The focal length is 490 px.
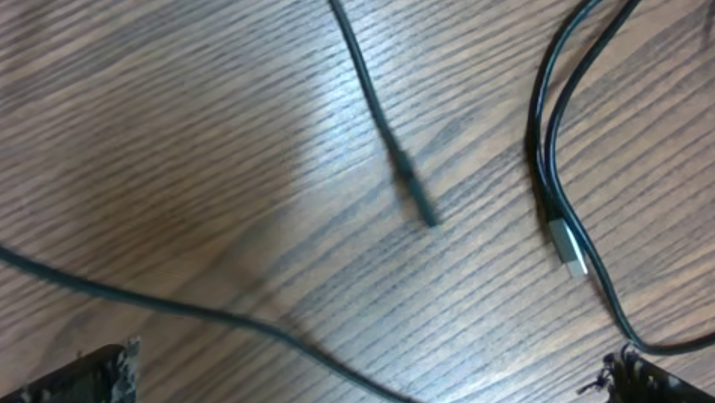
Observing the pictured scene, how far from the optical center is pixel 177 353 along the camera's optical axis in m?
0.219

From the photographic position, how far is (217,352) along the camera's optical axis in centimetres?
22.2

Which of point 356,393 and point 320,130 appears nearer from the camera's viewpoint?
point 320,130

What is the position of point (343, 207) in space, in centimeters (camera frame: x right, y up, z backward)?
(-0.6, -0.3, -21.8)

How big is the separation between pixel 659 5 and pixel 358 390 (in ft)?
0.757

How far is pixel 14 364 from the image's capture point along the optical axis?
0.212 meters

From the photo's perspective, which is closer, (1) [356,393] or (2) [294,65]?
(2) [294,65]

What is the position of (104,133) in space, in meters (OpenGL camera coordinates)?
(-0.102, 0.027, -0.202)

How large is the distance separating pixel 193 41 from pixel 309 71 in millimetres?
48

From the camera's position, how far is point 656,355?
25.0 centimetres

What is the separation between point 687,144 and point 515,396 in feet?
0.501

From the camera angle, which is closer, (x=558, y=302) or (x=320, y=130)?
(x=320, y=130)

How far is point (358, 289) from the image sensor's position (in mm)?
225

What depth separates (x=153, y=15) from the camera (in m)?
0.197

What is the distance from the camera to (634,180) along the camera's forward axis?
23.4 centimetres

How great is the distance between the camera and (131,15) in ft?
0.644

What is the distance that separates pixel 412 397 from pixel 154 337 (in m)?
0.123

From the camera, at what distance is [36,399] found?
0.073m

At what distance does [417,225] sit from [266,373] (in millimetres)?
97

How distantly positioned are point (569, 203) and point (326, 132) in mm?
121

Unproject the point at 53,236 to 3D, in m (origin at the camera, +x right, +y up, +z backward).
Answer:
(-0.125, -0.014, -0.206)
